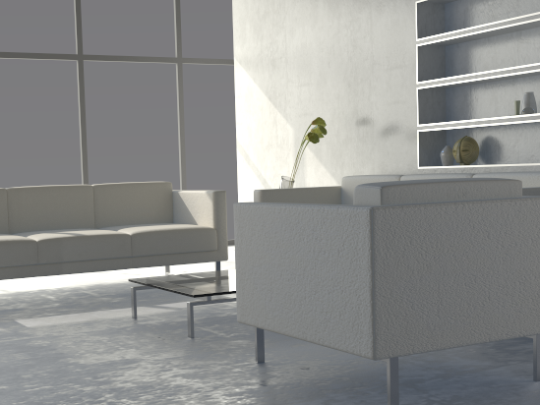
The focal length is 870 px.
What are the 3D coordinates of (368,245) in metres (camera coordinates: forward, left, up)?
(2.50, -0.28, -0.12)

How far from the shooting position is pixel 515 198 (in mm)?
2800

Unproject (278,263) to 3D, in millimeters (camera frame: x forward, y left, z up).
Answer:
(2909, -28, -205)

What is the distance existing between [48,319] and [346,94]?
2.65 m

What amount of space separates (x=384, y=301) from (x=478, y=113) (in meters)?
2.95

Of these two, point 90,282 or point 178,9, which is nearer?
point 90,282

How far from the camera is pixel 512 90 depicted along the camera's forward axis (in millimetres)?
4979

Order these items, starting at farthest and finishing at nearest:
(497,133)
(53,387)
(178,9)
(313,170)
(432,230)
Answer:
(178,9)
(313,170)
(497,133)
(53,387)
(432,230)

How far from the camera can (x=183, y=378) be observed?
2967 mm

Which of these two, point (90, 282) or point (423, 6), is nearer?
point (423, 6)

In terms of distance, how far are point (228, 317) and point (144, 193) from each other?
1.78 m

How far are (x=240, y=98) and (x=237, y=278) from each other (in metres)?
4.12

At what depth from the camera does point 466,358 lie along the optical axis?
3225mm

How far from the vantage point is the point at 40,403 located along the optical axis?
2.67 meters

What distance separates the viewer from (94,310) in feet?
14.9

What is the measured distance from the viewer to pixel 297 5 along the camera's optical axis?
6365 millimetres

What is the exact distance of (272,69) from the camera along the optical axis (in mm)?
6683

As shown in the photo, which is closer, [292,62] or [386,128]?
[386,128]

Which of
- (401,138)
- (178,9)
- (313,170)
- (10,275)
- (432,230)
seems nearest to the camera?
(432,230)

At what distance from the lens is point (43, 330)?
13.0 ft

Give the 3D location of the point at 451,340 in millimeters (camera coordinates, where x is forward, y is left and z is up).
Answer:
(2646, -542, -414)

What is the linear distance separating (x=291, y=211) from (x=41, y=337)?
1545 mm

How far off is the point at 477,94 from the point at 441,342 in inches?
113
